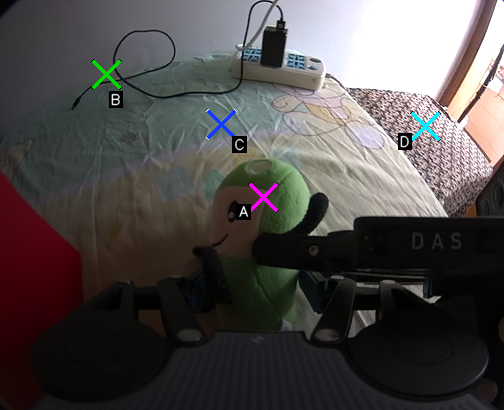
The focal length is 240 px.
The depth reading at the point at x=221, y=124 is 0.29 m.
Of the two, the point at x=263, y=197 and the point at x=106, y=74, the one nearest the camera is the point at x=263, y=197.
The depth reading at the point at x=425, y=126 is 0.61 m.
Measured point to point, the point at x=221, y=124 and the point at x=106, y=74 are 0.32 m apart.
